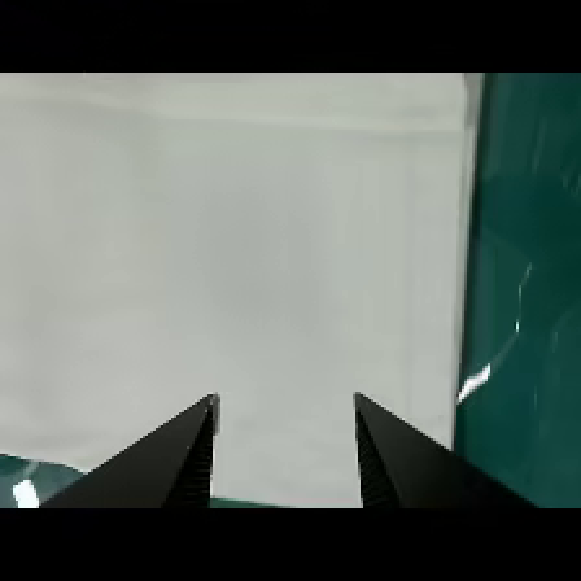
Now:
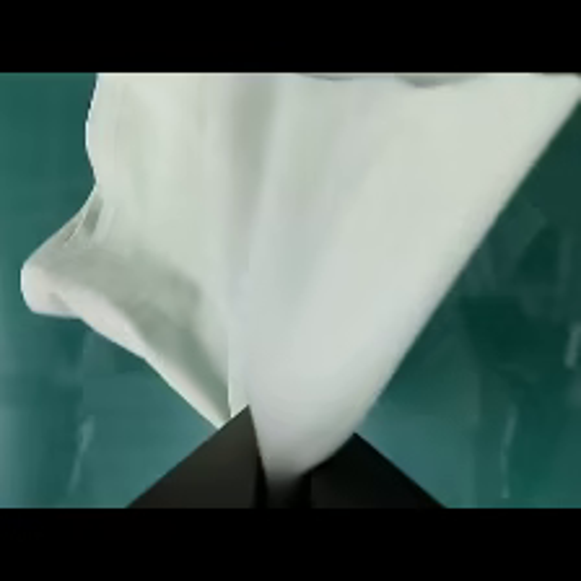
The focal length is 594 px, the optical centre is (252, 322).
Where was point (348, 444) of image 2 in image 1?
on the gripper
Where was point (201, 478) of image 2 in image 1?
on the gripper
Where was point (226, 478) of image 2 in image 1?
on the gripper
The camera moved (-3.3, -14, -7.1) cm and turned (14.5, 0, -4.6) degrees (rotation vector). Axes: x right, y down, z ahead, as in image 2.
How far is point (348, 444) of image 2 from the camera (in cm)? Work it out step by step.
In image 1: it moves with the camera, so can't triangulate
Estimated depth ≈ 13.1 cm
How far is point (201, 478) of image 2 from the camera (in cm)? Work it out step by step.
In image 1: it moves with the camera, so can't triangulate
Estimated depth ≈ 11.4 cm
